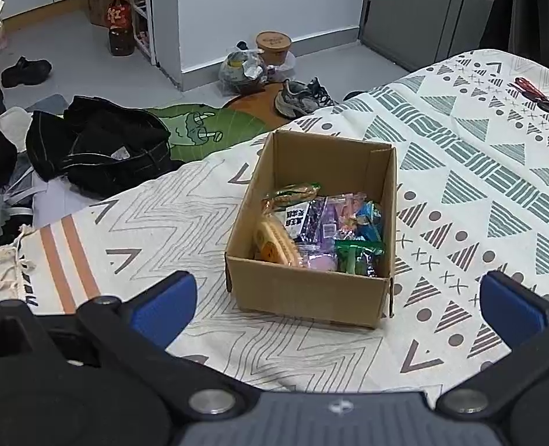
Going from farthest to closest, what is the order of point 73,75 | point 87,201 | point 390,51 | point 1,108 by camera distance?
1. point 390,51
2. point 73,75
3. point 1,108
4. point 87,201

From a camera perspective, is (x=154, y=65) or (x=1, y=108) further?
(x=154, y=65)

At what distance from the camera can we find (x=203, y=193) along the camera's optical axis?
22.46 inches

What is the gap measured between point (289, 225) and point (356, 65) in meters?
1.508

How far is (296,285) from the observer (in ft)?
1.322

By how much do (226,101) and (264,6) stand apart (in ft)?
1.380

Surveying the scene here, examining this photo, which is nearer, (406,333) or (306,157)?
(406,333)

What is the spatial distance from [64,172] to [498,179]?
949 mm

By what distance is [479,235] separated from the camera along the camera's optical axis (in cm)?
52.0

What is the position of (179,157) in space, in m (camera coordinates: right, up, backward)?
(-0.298, 0.197, -1.323)

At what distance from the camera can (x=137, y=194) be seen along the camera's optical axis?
0.560 metres

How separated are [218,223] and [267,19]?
1.317m

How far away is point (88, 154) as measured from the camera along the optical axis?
3.255 ft

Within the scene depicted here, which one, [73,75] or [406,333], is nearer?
[406,333]

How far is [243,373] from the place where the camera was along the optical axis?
40.8 centimetres

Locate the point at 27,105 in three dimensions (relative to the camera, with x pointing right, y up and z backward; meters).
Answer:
(-1.008, 0.427, -1.495)

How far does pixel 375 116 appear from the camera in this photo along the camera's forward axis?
0.708 metres

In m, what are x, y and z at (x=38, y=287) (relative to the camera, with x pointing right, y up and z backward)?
(-0.284, -0.083, -0.463)

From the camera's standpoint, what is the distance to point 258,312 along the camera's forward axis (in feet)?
1.508

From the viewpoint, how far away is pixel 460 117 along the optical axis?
2.334ft

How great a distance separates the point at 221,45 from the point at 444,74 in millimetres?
1010

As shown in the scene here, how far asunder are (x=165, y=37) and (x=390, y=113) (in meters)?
1.146

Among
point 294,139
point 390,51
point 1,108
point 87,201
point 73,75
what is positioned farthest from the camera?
point 390,51
